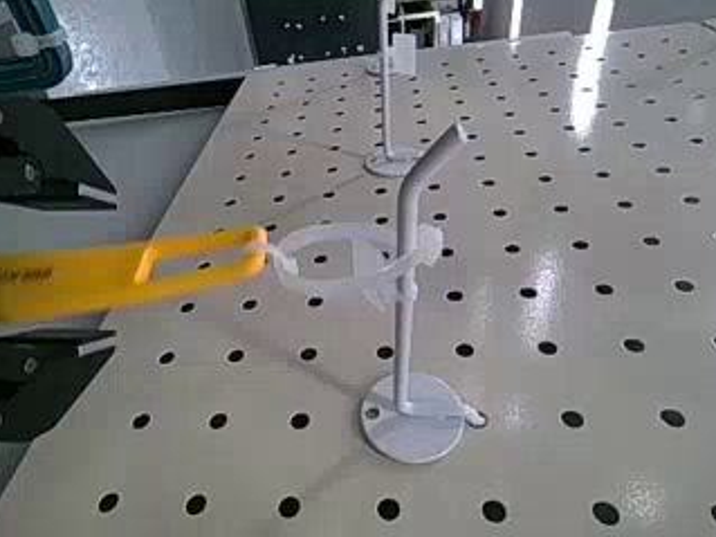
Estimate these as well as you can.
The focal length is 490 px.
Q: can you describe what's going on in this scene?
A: a pale surface full of evenly spaced dark holes fills most of the view, with bent metal rods on round bases attached to it. a yellow slotted strip comes in from the left between two black gripper jaws, and a clear plastic loop links it to the nearest rod. there's a teal object in the top left corner and some blurry clutter in the background.
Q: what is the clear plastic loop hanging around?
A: the nearest metal post with the bent tip
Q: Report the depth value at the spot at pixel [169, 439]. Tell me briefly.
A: The spot at pixel [169, 439] has a depth from the camera of 16.1 cm.
